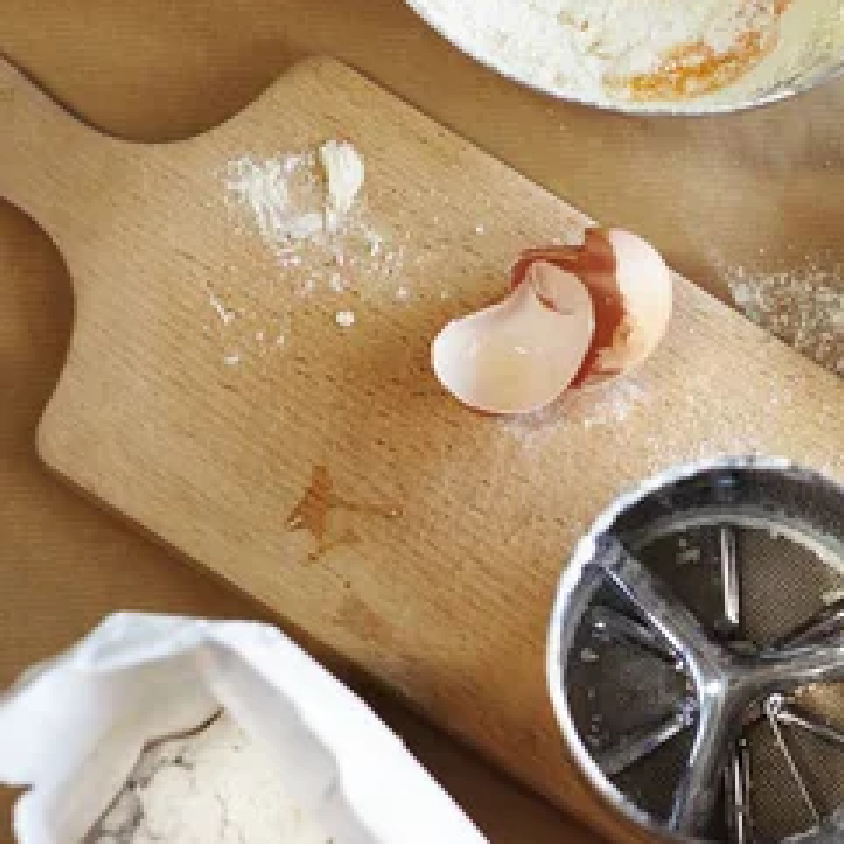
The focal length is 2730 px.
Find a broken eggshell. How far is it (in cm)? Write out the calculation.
Location: (558, 323)
Edges: (446, 386), (667, 267)
Size in the image = sqrt((667 - 446)^2 + (386 - 267)^2) = 251 px
True size ≈ 6.9 cm
Distance = focal length * true size / size in the image = 2730 * 6.9 / 251 = 75.0 cm
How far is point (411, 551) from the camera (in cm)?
75.4
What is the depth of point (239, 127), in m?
0.776
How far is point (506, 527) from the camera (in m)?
0.757
